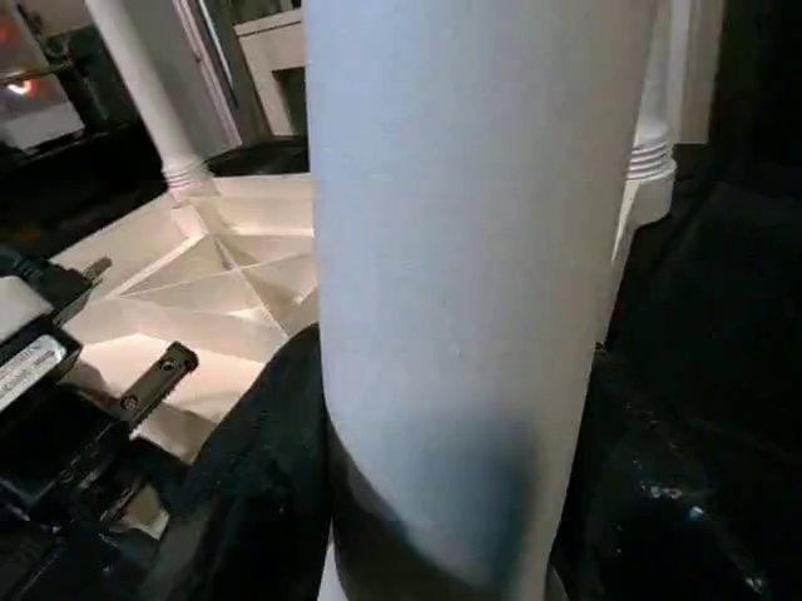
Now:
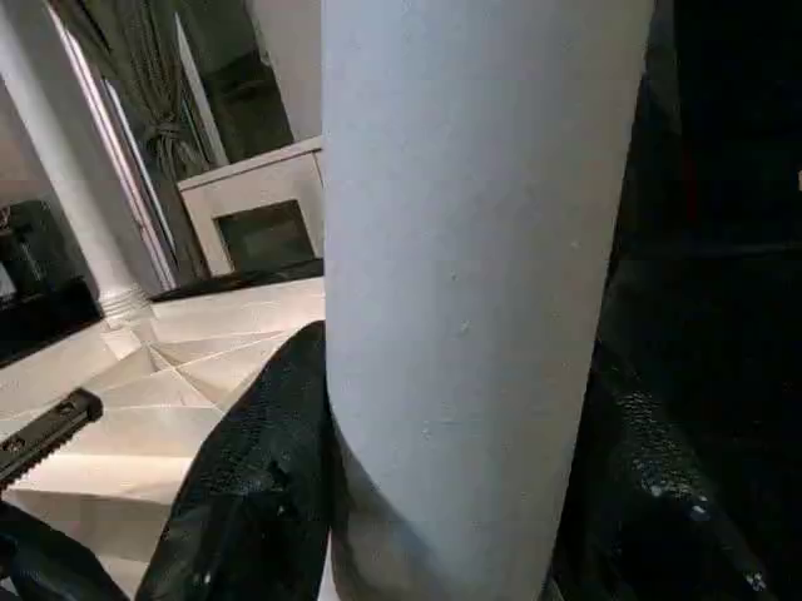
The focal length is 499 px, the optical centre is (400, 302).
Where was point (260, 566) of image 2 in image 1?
on the gripper
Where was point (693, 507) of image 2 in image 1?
on the gripper
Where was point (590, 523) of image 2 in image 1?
on the gripper
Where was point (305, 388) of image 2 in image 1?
on the gripper
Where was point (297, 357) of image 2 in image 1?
on the gripper
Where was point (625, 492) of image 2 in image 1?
on the gripper
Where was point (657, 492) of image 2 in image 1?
on the gripper
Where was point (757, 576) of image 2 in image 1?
on the gripper
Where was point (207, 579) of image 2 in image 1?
on the gripper
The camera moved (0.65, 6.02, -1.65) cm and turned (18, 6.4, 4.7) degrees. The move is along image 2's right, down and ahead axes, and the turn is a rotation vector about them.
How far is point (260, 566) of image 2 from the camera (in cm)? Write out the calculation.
Match in image 1: it moves with the camera, so can't triangulate
Depth ≈ 5.4 cm
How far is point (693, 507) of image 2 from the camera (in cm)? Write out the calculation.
Match in image 1: it moves with the camera, so can't triangulate
Depth ≈ 5.1 cm
